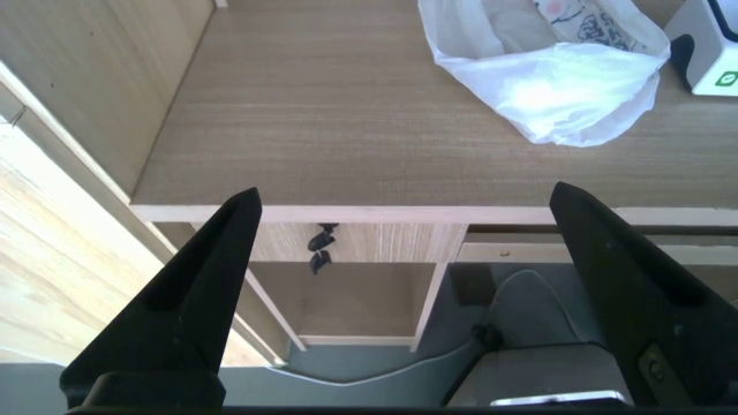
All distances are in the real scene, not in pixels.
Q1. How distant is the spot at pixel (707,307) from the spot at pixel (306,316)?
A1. 80.0 centimeters

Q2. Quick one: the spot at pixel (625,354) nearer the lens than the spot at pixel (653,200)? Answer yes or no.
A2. yes

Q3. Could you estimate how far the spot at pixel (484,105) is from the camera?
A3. 38.2 centimeters

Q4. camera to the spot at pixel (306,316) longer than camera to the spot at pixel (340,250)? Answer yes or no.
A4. yes

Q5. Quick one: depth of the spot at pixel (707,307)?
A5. 7.5 centimeters

